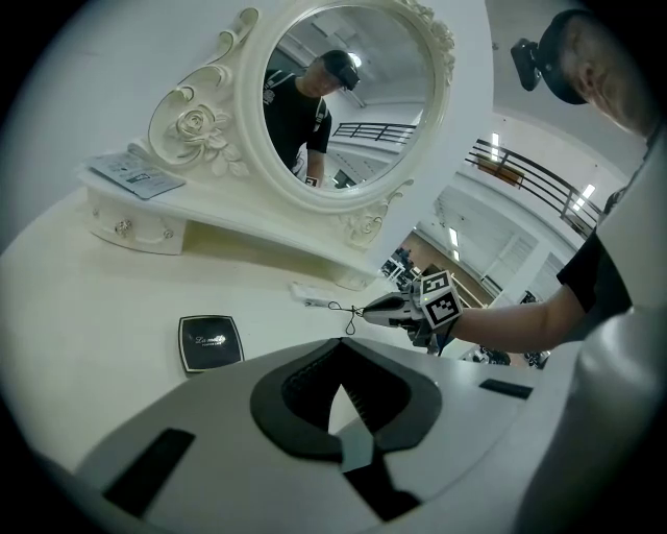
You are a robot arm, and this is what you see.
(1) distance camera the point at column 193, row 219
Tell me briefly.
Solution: 0.17 metres or so.
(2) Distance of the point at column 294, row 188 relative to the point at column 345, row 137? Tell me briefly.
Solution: Roughly 6.09 metres in a straight line.
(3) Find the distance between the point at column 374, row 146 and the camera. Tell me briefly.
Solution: Its depth is about 3.70 metres.
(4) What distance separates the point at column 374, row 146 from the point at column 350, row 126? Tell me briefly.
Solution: Best guess: 1.92 metres.
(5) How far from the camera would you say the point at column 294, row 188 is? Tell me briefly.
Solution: That's 0.32 metres.
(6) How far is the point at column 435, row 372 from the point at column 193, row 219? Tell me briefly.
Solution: Roughly 0.29 metres in a straight line.
